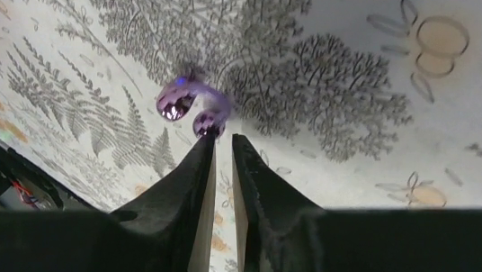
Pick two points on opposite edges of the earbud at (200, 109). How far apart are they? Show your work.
Physical size ≈ 2.8 cm
Edge pixels: (163, 89), (224, 123)
Size in the image = sqrt((224 - 163)^2 + (123 - 89)^2) = 70 px
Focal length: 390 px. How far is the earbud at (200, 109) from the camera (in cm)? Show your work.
Depth = focal length * physical size / size in the image = 390 * 2.8 / 70 = 15.6 cm
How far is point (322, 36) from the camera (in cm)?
10.5
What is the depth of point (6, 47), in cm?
23.4
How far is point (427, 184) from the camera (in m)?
0.120
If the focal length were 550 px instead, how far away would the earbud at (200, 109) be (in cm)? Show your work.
Depth = focal length * physical size / size in the image = 550 * 2.8 / 70 = 22.0 cm
